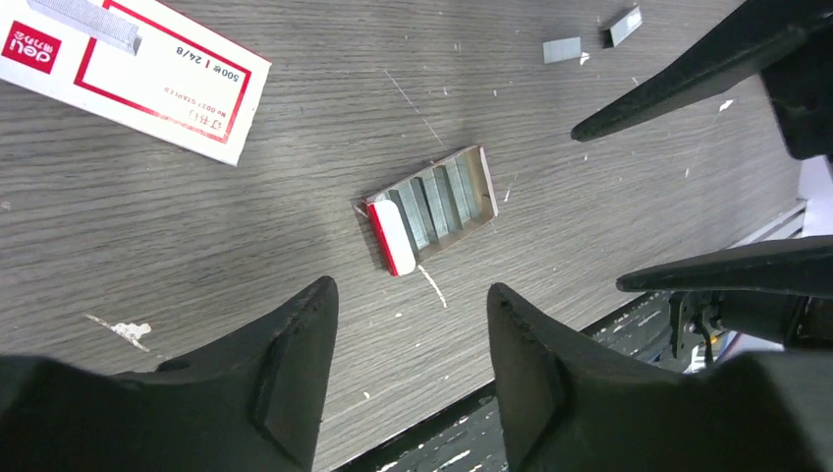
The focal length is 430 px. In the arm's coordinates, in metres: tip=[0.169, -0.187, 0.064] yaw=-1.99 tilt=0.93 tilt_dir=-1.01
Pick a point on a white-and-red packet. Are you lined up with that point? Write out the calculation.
White-and-red packet: pixel (114, 56)
Spot straight below the gripper: (340, 264)
Gap right in the picture ~ -0.079 m
Gap up in the picture ~ 0.073 m
Picture right, in the arm's axes = (cos(yaw), sin(yaw)) = (cos(-1.99), sin(-1.99)) = (-0.407, -0.913)
Picture up, in the arm's axes = (-sin(yaw), cos(yaw)) = (0.913, -0.407)
Move = gap right * picture right + gap up * picture up = -0.079 * (-0.407, -0.913) + 0.073 * (0.913, -0.407) = (0.099, 0.042) m
New position = tip + move = (0.169, -0.187) + (0.099, 0.042) = (0.268, -0.145) m
Length of the move = sqrt(0.099**2 + 0.042**2) = 0.108 m
Lined up (within 0.02 m)? 0.108 >= 0.02, so no
